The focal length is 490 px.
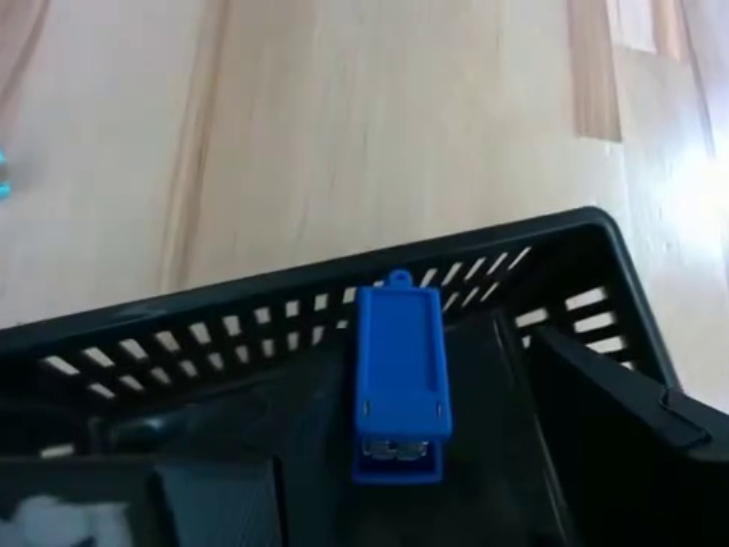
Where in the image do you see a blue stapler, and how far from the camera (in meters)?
[400,379], 0.090 meters

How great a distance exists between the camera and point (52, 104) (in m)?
0.166

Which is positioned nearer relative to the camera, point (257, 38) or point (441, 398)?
point (441, 398)

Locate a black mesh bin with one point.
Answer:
[302,325]

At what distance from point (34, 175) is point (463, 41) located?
0.534ft

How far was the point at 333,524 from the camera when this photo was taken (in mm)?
138

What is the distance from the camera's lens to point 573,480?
84 millimetres

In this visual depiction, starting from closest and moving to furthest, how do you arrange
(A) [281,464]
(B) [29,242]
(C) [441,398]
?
(A) [281,464] < (C) [441,398] < (B) [29,242]

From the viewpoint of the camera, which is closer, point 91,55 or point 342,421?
point 342,421

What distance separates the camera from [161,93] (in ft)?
0.569

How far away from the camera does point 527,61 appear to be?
20.7cm

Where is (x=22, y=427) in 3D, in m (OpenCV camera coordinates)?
(-0.072, 0.033, 0.110)

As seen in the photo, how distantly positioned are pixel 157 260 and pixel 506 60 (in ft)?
0.518

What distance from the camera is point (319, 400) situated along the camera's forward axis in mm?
76

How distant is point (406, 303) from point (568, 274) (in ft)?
0.198

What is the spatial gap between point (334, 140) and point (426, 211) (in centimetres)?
4.2

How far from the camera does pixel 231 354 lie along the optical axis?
0.131 m

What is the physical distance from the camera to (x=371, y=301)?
100 millimetres

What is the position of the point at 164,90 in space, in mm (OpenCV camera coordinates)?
(-67, -62, 174)
